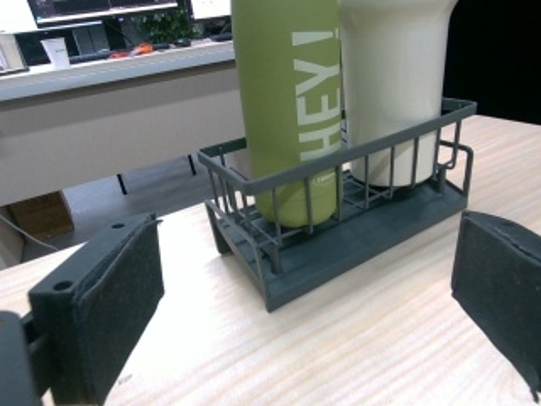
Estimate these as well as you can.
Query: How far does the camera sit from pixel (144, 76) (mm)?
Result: 1412 mm
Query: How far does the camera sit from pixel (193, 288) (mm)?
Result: 301 mm
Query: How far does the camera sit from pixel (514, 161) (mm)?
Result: 442 mm
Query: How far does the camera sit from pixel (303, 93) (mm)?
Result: 227 mm
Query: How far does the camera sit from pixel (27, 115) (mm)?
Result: 1289 mm
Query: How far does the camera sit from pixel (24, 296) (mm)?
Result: 318 mm
